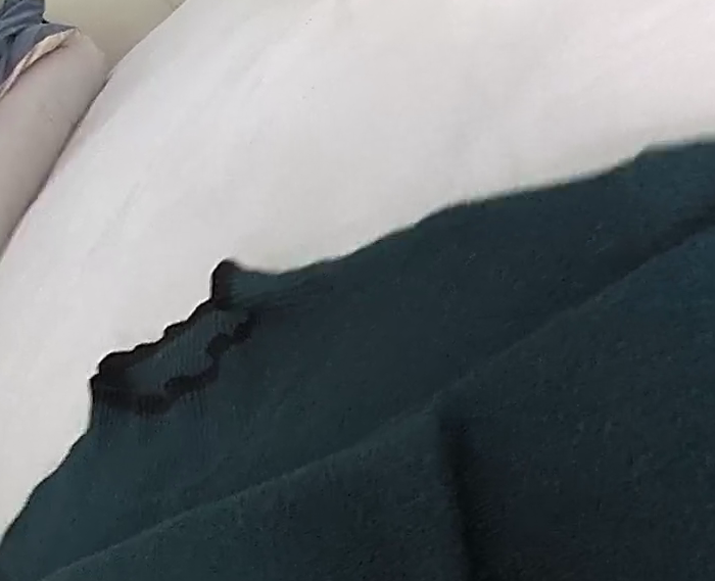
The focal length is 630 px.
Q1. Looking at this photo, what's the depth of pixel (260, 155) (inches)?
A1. 14.9 in

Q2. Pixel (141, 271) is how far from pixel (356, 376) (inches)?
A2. 10.8 in

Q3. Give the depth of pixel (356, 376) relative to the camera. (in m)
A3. 0.180 m

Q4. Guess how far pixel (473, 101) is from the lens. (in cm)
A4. 26.6 cm

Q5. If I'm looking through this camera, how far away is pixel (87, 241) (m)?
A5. 0.563 m

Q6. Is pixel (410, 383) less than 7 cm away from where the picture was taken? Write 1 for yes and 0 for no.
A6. 0

